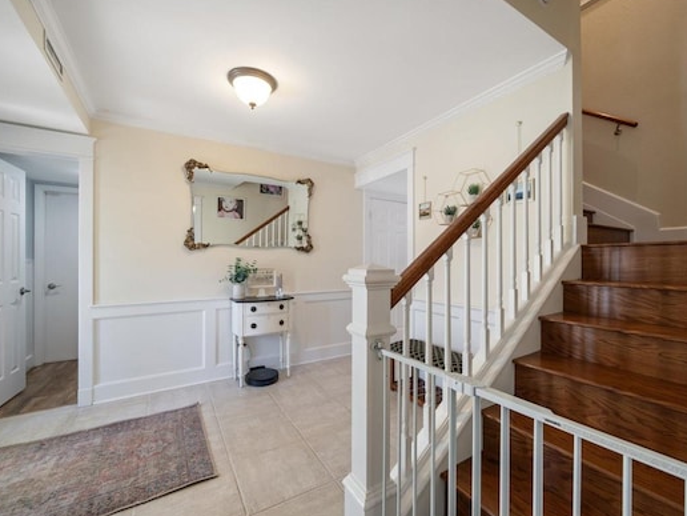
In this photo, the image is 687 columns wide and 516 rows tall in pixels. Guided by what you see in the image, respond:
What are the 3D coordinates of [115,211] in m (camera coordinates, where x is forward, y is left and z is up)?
(2.85, 1.92, 0.39)

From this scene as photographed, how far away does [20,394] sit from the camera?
2934 millimetres

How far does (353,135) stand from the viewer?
10.5 feet

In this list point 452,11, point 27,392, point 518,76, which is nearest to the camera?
point 452,11

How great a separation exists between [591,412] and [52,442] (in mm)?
3036

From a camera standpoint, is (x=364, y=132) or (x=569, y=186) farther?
(x=364, y=132)

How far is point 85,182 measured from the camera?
275 cm

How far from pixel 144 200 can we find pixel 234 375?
6.00ft

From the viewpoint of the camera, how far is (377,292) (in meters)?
1.11

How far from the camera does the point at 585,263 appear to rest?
1.74m

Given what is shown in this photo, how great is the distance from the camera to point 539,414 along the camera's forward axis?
621 mm

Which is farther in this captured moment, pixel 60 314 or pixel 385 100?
pixel 60 314

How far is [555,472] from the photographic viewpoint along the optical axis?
1048 millimetres

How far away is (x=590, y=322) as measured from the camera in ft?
4.56

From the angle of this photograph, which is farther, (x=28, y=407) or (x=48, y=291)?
(x=48, y=291)

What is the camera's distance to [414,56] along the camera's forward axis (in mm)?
1977

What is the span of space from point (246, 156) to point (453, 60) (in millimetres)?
2198

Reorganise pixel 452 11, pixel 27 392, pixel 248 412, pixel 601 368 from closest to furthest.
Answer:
pixel 601 368, pixel 452 11, pixel 248 412, pixel 27 392

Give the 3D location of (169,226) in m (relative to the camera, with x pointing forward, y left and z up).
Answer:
(3.06, 1.58, 0.29)

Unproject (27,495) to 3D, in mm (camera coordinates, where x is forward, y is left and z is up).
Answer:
(1676, 1568, -1188)

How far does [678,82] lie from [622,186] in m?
0.83

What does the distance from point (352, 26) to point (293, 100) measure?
36.6 inches

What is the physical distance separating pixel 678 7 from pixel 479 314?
113 inches
